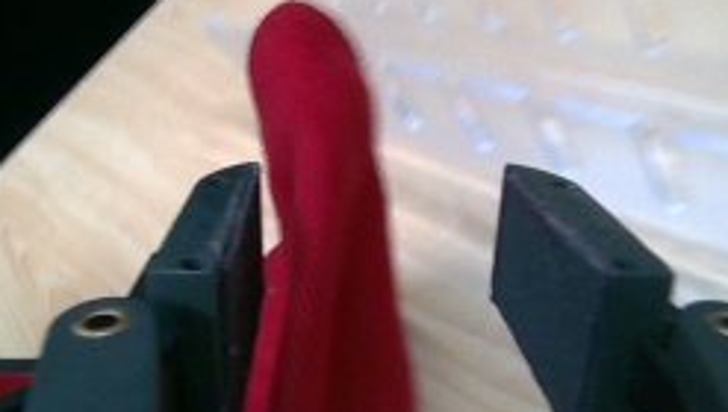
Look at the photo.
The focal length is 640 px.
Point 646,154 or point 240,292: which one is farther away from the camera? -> point 646,154
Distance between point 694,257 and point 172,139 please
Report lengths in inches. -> 13.0 inches
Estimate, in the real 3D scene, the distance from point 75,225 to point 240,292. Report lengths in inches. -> 15.3 inches
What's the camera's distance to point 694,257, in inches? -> 9.2 inches
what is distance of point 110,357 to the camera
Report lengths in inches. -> 2.5 inches
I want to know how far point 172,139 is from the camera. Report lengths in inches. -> 17.3 inches
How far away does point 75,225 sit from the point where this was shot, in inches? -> 17.0 inches
